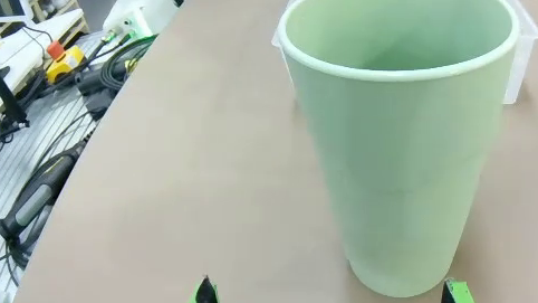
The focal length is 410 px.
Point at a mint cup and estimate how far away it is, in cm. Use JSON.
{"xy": [400, 56], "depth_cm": 18.5}
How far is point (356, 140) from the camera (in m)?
0.134
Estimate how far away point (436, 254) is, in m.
0.195
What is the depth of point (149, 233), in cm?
28.7
